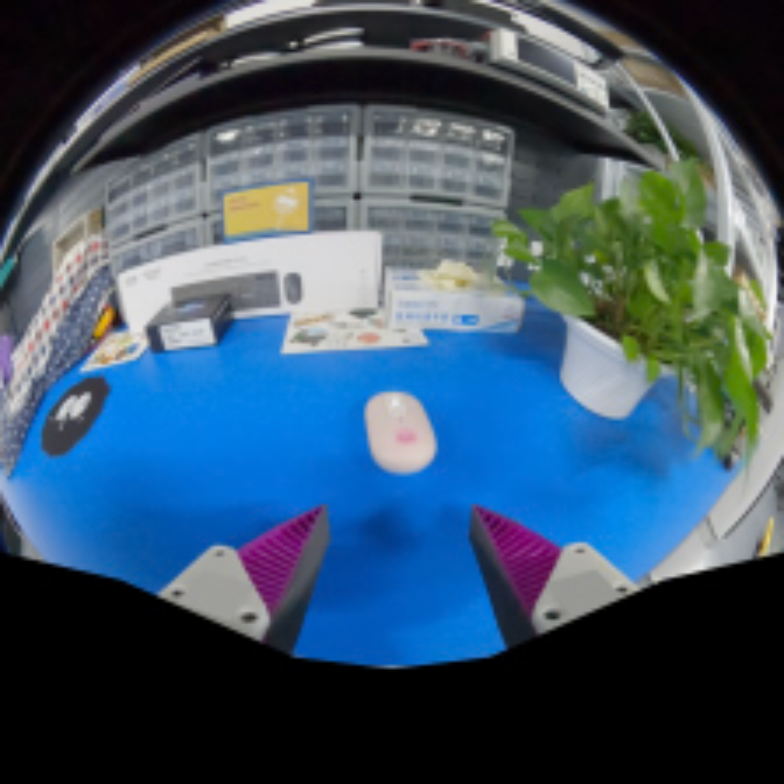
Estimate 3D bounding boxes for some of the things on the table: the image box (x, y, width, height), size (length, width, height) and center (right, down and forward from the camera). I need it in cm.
- pink computer mouse: [364, 392, 74, 84]; [8.8, 5.6, 3.3]; [0.4, 3.8, 28.0] cm

